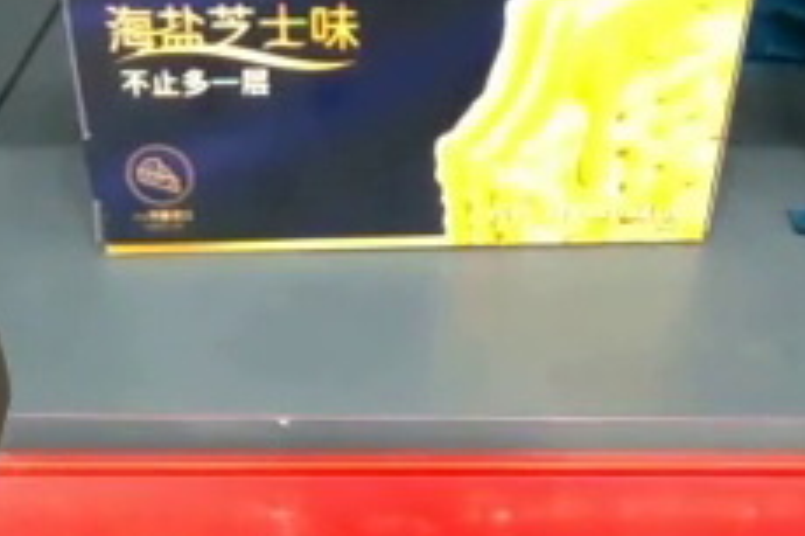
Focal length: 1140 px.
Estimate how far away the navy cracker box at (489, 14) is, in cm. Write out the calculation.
Actual size: about 16.5 cm
Opposite edges: (64, 23), (750, 9)
Size in the image = sqrt((750 - 64)^2 + (23 - 9)^2) = 686 px
Depth = focal length * actual size / size in the image = 1140 * 16.5 / 686 = 27.4 cm
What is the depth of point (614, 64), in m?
0.28
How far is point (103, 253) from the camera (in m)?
0.31
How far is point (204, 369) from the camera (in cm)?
26.6
